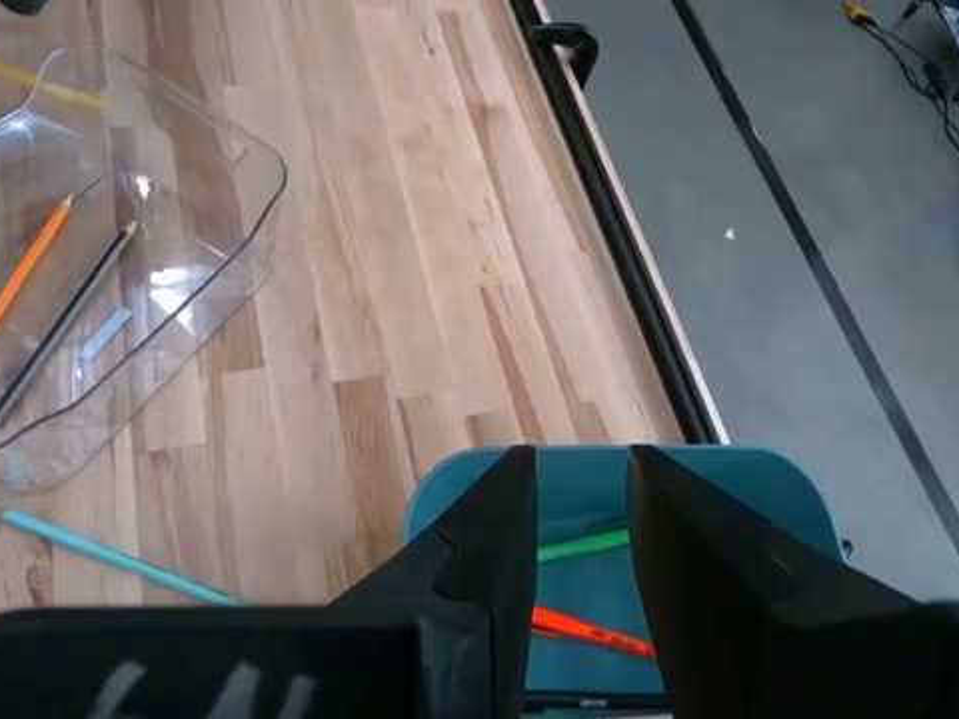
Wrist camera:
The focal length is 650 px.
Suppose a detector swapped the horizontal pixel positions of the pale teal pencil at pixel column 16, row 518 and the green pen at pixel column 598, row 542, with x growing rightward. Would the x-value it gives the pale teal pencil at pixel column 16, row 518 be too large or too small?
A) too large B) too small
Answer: A)
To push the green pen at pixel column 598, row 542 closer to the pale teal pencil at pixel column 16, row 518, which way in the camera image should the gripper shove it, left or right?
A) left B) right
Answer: A)
